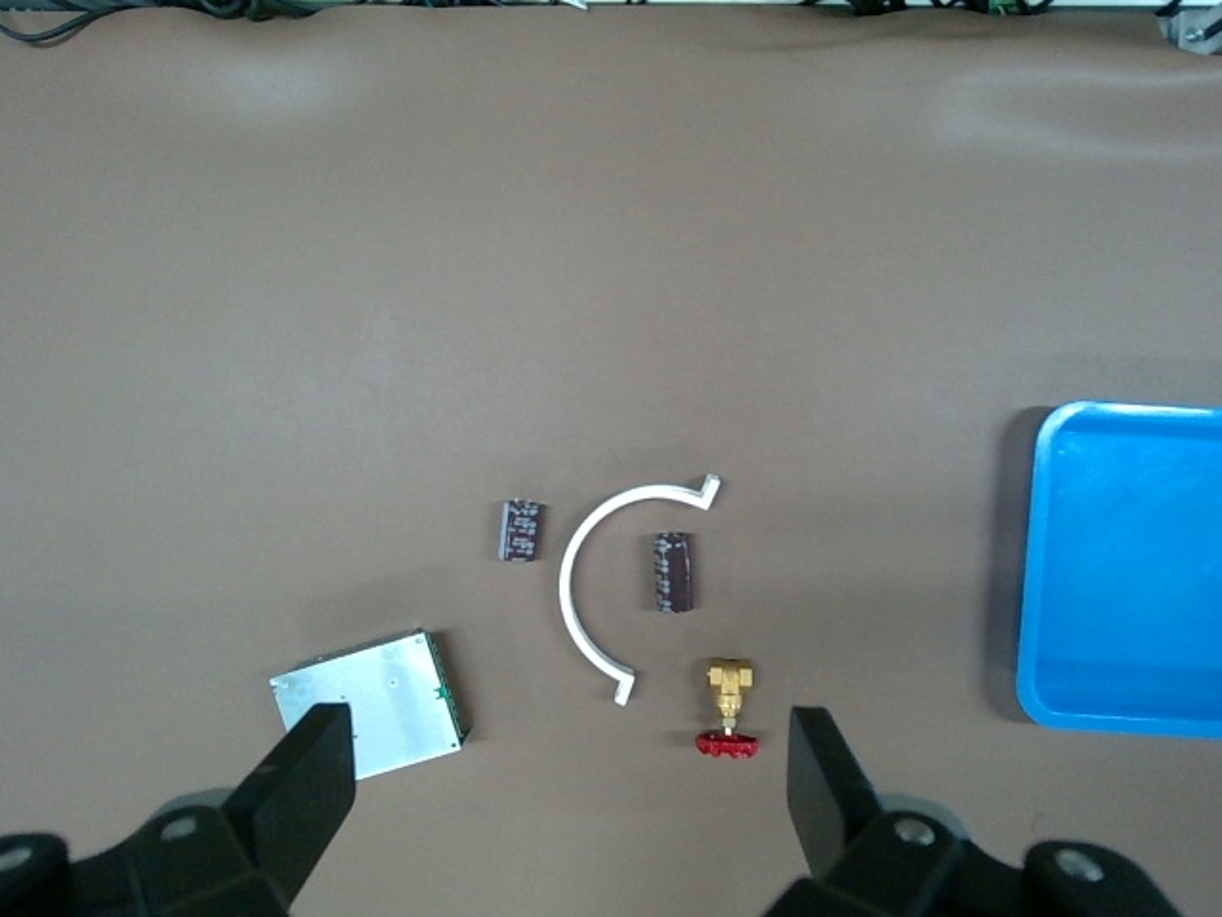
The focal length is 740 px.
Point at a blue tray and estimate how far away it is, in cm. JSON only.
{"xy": [1121, 593], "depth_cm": 61.2}
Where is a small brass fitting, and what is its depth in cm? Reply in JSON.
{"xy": [732, 677], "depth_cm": 59.4}
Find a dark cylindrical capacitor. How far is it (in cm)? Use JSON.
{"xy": [673, 545], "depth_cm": 58.8}
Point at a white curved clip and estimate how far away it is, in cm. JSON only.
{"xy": [659, 491], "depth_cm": 59.2}
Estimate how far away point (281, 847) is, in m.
0.120
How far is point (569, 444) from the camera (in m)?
0.614
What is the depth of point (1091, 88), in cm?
60.5
